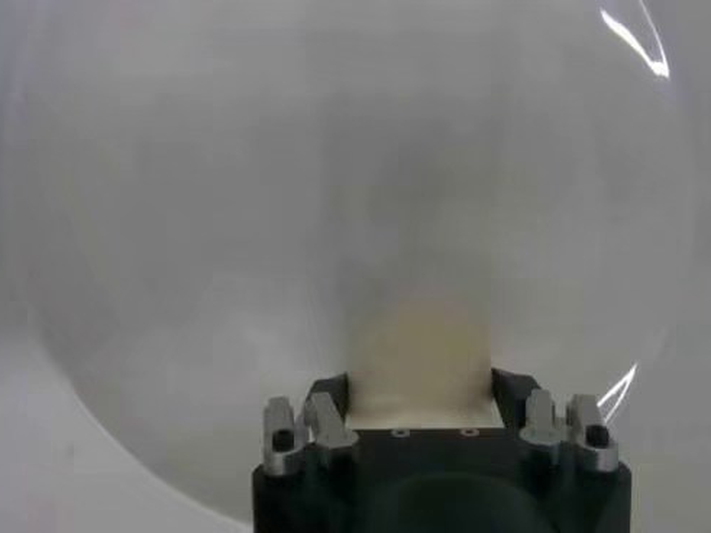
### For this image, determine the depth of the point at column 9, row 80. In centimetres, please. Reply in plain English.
Along the camera's viewing axis, the point at column 9, row 80 is 20.8 centimetres out.

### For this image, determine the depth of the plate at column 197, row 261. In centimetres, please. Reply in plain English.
Along the camera's viewing axis, the plate at column 197, row 261 is 22.1 centimetres out.

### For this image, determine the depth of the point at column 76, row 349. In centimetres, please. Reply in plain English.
Along the camera's viewing axis, the point at column 76, row 349 is 21.7 centimetres out.

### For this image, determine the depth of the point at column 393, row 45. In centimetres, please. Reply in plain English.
Along the camera's viewing axis, the point at column 393, row 45 is 22.1 centimetres out.

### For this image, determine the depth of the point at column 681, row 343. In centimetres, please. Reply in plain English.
Along the camera's viewing axis, the point at column 681, row 343 is 26.9 centimetres out.

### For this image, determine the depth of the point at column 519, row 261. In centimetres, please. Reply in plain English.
Along the camera's viewing axis, the point at column 519, row 261 is 23.7 centimetres out.

